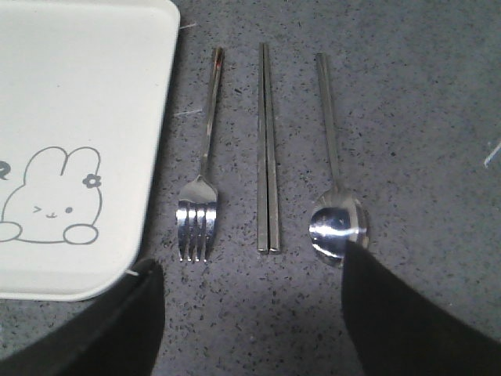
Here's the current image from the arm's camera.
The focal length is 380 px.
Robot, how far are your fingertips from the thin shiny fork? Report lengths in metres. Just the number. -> 0.137
